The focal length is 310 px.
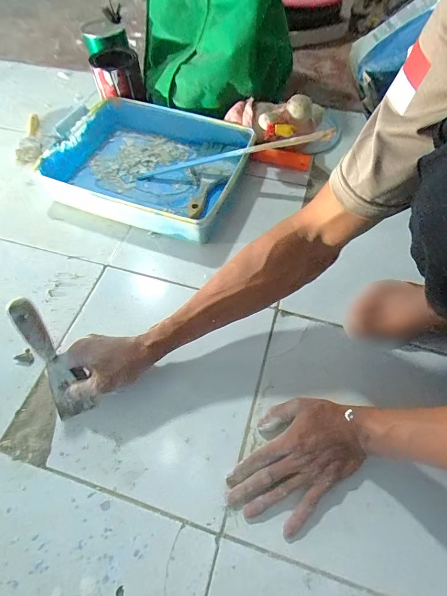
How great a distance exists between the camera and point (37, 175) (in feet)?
1.841

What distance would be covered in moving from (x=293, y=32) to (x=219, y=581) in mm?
1205

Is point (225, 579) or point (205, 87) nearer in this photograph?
point (225, 579)

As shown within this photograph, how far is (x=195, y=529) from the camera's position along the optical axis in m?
0.351

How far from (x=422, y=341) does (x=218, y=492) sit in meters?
0.357

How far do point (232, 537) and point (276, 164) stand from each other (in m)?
0.639

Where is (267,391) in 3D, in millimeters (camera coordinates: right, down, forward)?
(62, 130, 427)

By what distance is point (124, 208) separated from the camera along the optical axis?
0.538 m

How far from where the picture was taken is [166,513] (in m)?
0.358

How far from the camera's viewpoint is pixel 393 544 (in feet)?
1.136

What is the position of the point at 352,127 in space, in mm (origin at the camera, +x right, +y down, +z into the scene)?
(327, -433, 776)

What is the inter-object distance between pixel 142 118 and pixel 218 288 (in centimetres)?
52.6

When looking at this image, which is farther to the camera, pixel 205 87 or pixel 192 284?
pixel 205 87

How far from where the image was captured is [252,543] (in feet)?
1.132

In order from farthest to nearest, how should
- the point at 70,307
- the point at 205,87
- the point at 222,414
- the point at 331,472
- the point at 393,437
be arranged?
the point at 205,87 > the point at 70,307 > the point at 222,414 > the point at 331,472 > the point at 393,437

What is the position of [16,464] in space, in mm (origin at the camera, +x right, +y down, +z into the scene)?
(-260, 209, 385)

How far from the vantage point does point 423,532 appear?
35.2 centimetres

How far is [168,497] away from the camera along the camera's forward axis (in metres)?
0.365

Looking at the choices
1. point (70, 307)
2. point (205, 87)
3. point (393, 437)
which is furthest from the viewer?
point (205, 87)

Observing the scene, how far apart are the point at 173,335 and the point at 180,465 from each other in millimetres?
163

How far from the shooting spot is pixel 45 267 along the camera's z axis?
1.745 feet

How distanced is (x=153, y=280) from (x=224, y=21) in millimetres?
578

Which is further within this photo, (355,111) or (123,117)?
(355,111)
